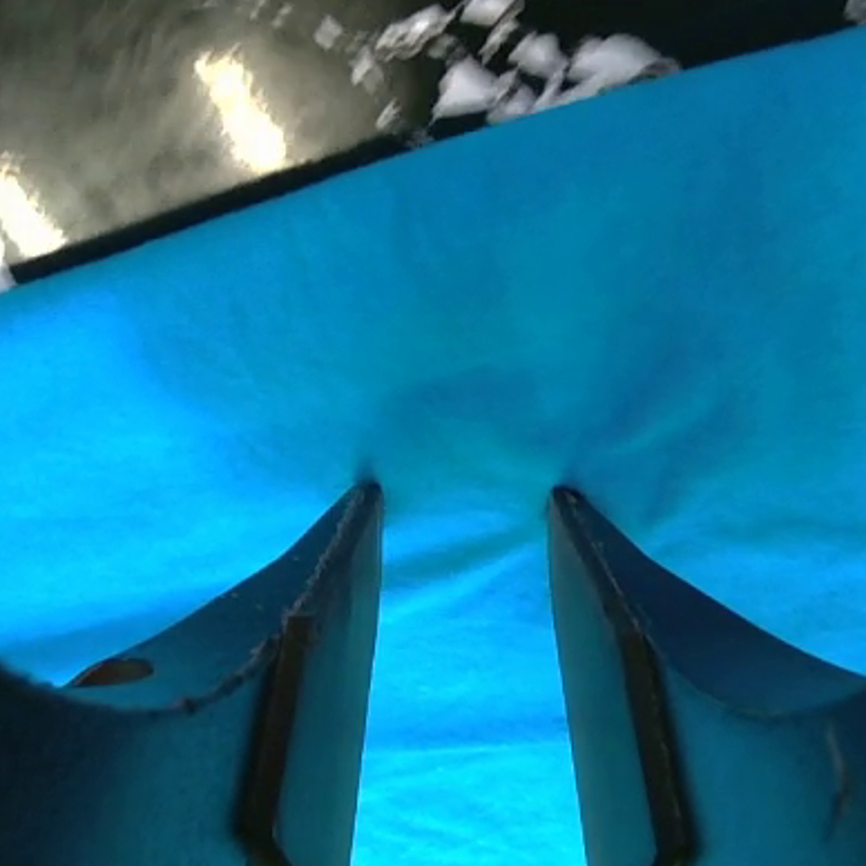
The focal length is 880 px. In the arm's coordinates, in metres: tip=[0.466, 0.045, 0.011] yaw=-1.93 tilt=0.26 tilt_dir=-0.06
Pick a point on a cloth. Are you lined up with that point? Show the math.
Cloth: at (824, 304)
Spot straight below the gripper: (462, 505)
Error right in the image ≈ 0.051 m
Error up in the image ≈ 0.041 m
Image right, in the arm's axes = (cos(yaw), sin(yaw)) = (cos(-1.93), sin(-1.93)) = (-0.352, -0.936)
Image up, in the arm's axes = (-sin(yaw), cos(yaw)) = (0.936, -0.352)
Move = error right * image right + error up * image up = 0.051 * (-0.352, -0.936) + 0.041 * (0.936, -0.352) = (0.020, -0.062) m
Target = tip + move = (0.466, 0.045) + (0.020, -0.062) = (0.486, -0.017) m
Length of the move = sqrt(0.020^2 + (-0.062)^2) = 0.065 m
Lined up (within 0.02 m)? 0.065 >= 0.02, so no
